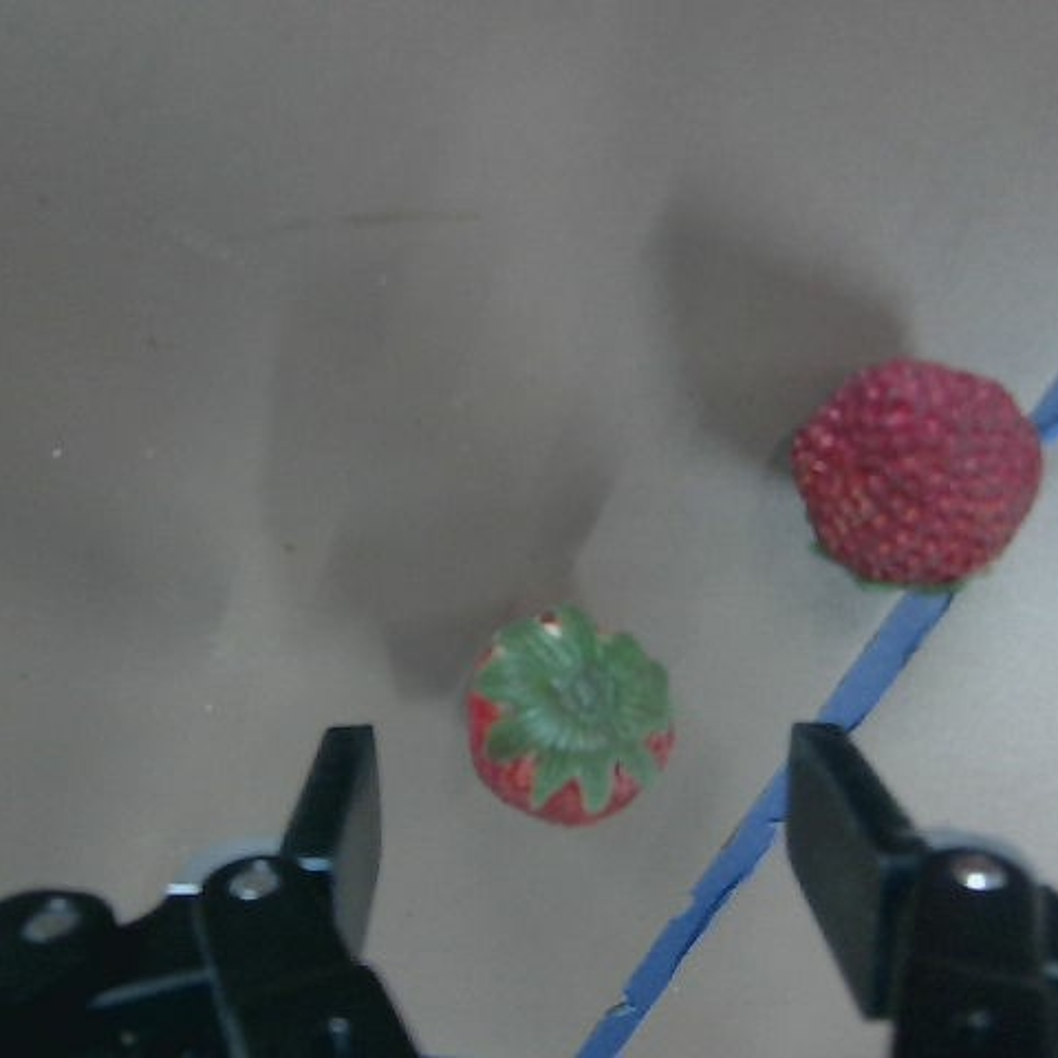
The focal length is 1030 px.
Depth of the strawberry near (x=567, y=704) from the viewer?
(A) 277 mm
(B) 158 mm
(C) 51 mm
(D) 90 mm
(B)
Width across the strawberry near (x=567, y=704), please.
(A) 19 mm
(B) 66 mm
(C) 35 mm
(C)
